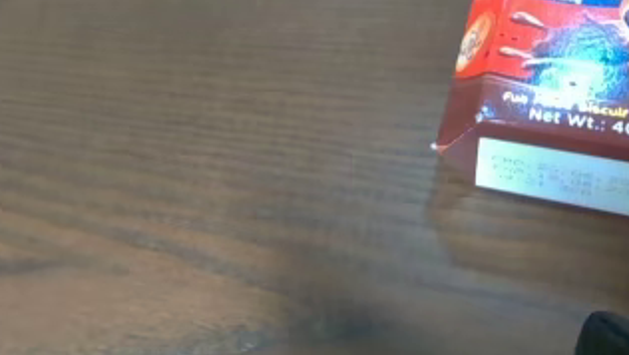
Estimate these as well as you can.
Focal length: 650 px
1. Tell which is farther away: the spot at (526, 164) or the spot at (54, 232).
The spot at (54, 232) is the more distant one.
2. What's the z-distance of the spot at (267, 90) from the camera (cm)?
Maybe 25.0 centimeters.
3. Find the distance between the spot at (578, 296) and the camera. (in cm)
Roughly 19.8 centimeters from the viewpoint.
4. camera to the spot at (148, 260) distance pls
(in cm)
It's 22.0 centimeters away.
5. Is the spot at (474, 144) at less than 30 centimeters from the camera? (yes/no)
Yes
